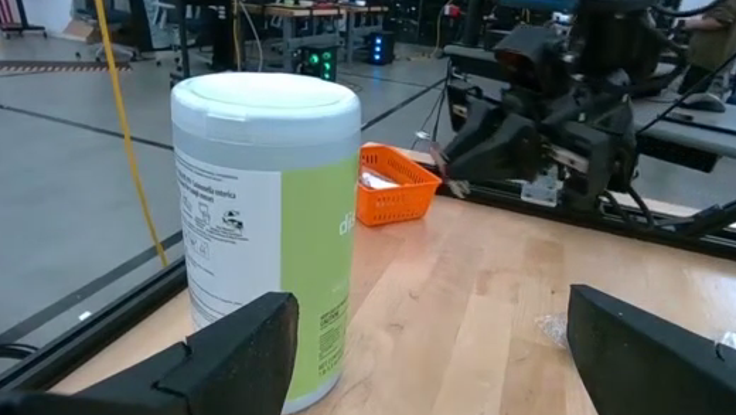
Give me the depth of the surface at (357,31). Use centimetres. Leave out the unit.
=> 523.5
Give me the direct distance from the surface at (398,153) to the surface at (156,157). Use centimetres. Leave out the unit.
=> 264.8
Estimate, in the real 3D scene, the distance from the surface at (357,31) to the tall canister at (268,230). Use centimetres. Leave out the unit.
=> 537.0
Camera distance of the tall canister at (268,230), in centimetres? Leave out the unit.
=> 24.9
